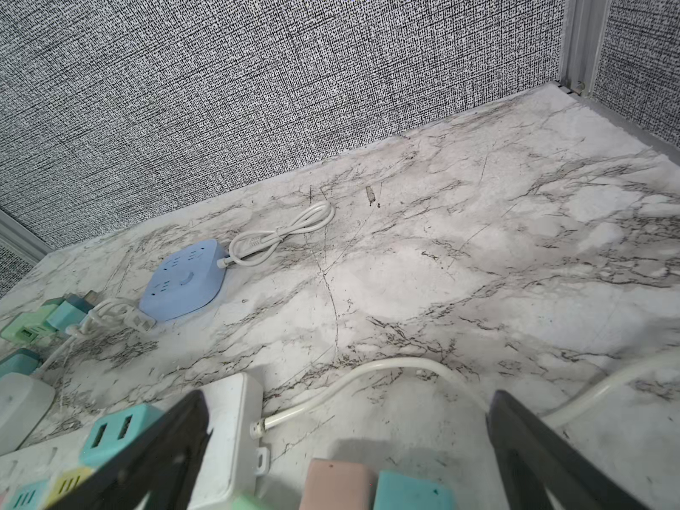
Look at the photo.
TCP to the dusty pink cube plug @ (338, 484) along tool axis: 3cm
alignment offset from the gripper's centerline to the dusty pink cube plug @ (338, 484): 1cm to the left; 10cm down
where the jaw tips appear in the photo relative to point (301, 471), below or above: above
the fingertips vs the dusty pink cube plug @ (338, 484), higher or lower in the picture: higher
